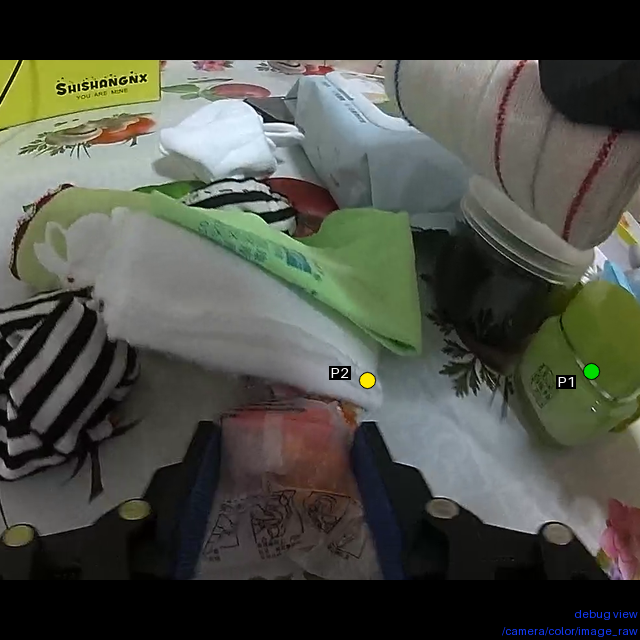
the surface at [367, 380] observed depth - 0.13 m
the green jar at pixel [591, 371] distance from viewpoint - 0.12 m
